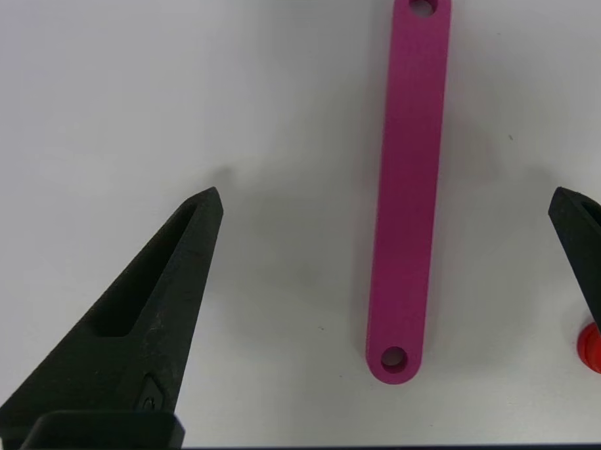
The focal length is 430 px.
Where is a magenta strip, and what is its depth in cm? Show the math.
Position in the image: (406, 184)
Endpoints: (379, 182), (436, 186)
Size in the image = √((436 − 379)² + (186 − 182)²) = 57 px
Physical size ≈ 1.8 cm
Distance from the camera = focal length × physical size ÷ size in the image = 430 × 1.8 ÷ 57 = 13.6 cm
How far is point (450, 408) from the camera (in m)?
0.146
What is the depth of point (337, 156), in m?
0.142
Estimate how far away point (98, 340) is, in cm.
7.2
